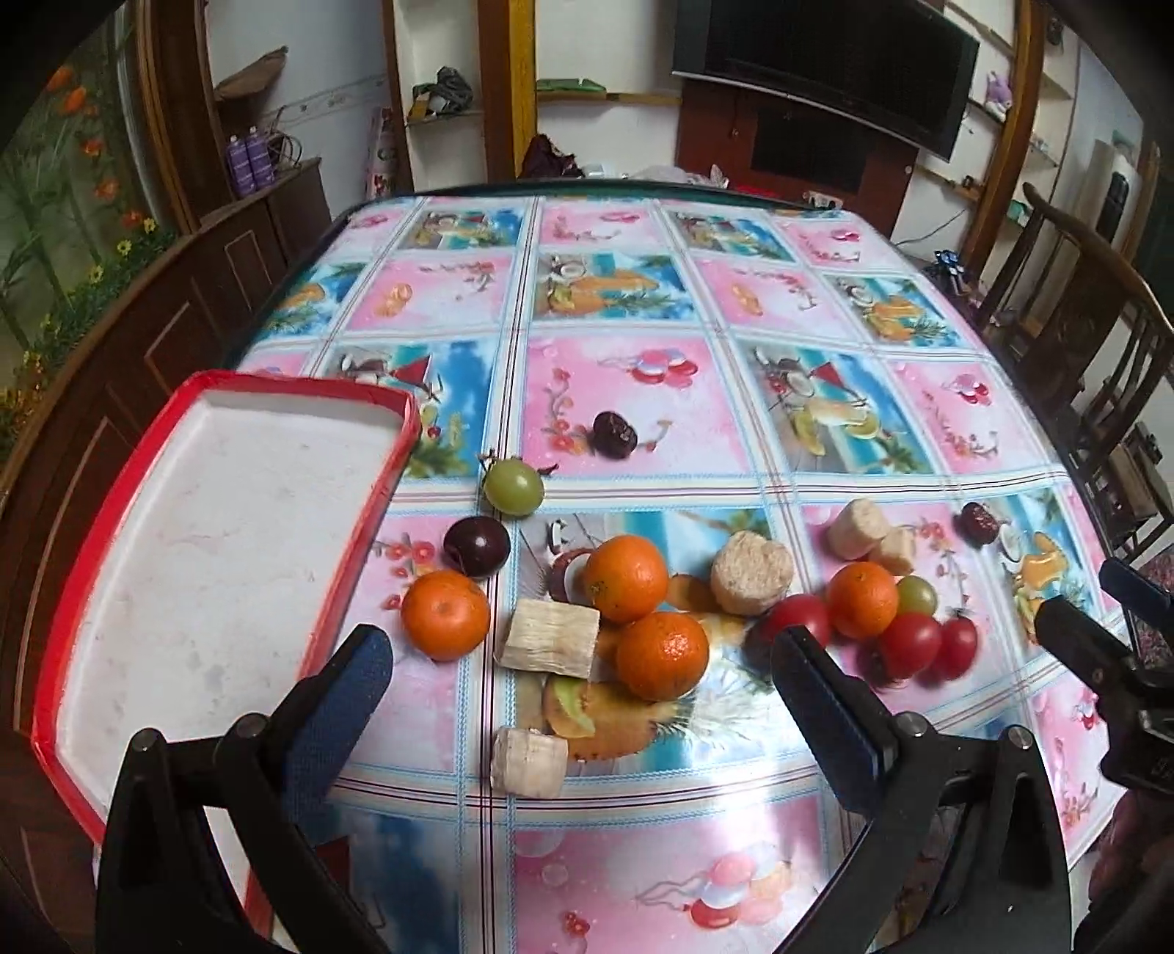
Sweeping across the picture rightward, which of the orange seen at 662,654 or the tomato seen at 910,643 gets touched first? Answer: the orange
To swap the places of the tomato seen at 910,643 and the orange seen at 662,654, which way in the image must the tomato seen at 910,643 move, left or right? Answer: left
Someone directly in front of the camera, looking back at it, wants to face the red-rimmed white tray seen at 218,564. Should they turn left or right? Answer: right
